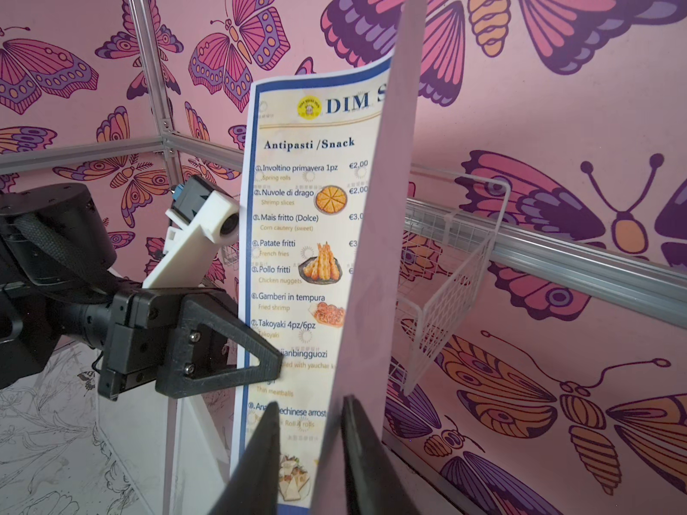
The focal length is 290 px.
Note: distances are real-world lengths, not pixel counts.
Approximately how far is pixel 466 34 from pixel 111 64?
728 mm

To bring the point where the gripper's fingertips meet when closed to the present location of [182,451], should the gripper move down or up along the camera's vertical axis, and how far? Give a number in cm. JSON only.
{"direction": "down", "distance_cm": 12.3}

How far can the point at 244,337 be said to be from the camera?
0.187 m

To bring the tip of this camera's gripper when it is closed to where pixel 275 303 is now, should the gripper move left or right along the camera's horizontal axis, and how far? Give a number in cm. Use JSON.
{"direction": "left", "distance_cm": 3.8}

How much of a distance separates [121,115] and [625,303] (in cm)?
90.5

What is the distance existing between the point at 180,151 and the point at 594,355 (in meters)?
0.809

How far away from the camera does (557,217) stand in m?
0.299

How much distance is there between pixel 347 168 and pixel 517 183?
0.667 feet

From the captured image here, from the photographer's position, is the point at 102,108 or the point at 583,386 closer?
the point at 583,386

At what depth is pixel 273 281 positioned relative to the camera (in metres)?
0.198

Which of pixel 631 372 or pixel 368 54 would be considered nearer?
pixel 631 372

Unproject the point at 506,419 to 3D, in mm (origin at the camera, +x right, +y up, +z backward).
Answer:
(207, -195, -406)

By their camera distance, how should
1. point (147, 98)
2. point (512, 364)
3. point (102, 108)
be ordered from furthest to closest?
point (147, 98)
point (102, 108)
point (512, 364)

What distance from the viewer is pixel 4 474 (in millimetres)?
414

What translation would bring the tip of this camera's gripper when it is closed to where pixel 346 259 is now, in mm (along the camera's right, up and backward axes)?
(11, 48, -98)

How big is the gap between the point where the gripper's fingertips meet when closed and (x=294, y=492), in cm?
13.4

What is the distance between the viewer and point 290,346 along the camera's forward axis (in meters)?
0.193

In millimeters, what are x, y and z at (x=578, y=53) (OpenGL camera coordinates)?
(186, 153, -253)

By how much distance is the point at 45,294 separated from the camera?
0.610ft

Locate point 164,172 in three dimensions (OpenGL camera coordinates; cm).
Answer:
(-49.7, 21.9, -74.4)

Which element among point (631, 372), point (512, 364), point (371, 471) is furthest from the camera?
point (512, 364)

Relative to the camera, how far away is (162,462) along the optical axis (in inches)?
13.97

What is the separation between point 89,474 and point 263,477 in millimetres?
607

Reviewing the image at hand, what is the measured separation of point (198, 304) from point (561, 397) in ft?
1.292

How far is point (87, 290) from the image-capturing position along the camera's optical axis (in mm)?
205

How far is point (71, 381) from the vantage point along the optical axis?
0.553 meters

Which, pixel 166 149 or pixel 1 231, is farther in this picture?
pixel 166 149
